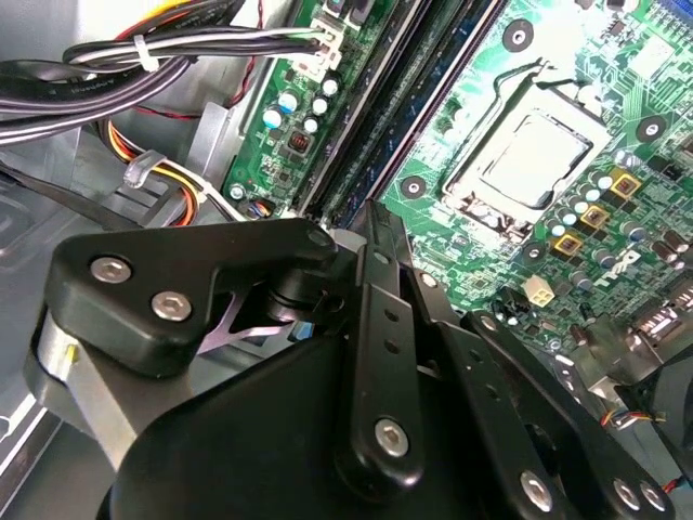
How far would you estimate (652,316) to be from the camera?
241 millimetres

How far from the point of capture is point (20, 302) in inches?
4.76

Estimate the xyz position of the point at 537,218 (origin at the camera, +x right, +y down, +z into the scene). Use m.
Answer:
(0.093, -0.019, 0.207)

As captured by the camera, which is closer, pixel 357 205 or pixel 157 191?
pixel 357 205

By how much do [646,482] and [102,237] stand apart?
114mm

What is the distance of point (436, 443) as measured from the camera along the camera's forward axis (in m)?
0.075

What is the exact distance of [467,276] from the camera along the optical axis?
23.6 cm

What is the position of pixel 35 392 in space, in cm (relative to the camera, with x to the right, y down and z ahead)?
(-5.9, 2.6, 8.1)

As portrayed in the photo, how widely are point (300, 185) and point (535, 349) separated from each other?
178mm

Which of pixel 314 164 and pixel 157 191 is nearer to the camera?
pixel 314 164

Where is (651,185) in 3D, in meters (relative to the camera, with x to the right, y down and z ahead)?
(0.146, -0.034, 0.202)

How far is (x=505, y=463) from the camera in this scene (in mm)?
67

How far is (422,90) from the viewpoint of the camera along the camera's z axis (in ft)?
0.565

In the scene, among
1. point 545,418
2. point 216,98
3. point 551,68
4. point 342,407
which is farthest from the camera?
point 216,98

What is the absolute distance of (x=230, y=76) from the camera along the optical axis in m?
0.194

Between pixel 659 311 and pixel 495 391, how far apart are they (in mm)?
214

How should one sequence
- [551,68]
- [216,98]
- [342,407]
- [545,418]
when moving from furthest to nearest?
[216,98], [551,68], [545,418], [342,407]

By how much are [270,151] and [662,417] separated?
0.215 meters

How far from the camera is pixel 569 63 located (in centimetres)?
17.4

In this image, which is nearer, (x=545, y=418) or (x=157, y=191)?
(x=545, y=418)

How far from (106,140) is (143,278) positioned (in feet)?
0.393

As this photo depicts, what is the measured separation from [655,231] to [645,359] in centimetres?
7.0

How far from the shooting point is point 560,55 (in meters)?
0.172
